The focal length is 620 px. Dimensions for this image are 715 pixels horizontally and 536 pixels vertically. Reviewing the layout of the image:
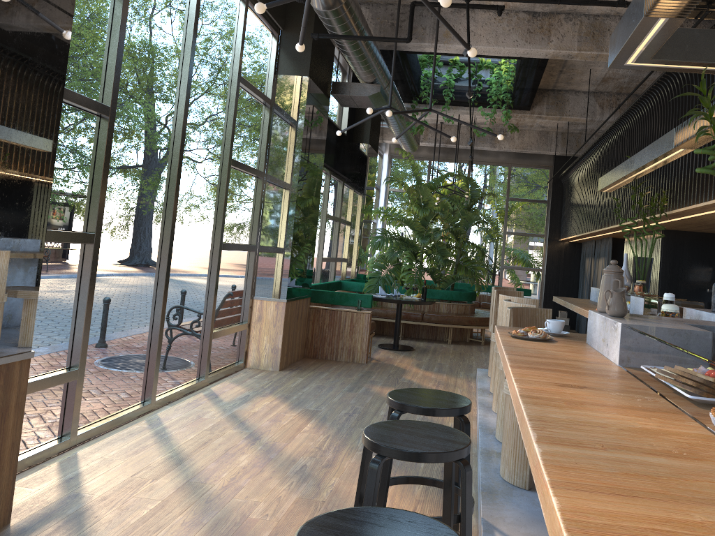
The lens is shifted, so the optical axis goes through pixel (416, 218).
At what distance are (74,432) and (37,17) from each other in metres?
2.53

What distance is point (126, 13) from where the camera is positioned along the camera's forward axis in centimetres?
405

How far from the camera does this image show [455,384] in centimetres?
689

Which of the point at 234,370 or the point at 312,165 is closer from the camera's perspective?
the point at 234,370

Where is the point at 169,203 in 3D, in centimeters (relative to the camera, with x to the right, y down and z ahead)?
(-195, -12, 490)

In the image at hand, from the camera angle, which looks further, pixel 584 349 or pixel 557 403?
pixel 584 349

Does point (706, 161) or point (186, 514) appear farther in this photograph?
point (706, 161)

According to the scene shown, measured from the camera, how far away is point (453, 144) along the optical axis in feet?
46.5

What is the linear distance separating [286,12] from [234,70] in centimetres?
145

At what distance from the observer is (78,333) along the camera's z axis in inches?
153

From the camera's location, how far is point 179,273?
522 cm

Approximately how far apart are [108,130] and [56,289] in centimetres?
104

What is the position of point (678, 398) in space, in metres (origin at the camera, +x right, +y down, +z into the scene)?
(0.66, 0.45, 1.56)

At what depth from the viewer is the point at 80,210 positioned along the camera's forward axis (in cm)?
385

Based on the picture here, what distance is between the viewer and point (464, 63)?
10965 mm

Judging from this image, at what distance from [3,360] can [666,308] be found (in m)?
3.46

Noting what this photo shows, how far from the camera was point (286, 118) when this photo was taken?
693cm

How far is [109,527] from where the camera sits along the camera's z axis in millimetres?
2875

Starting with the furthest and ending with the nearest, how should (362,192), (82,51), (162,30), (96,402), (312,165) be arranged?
(362,192) > (312,165) > (162,30) > (96,402) > (82,51)

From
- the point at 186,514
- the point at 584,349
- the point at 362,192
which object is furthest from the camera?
the point at 362,192

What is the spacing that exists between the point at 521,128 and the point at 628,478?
1329 centimetres

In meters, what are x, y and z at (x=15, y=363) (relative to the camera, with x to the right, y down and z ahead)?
(-1.80, 0.65, 2.78)

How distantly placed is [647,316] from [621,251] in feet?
29.5
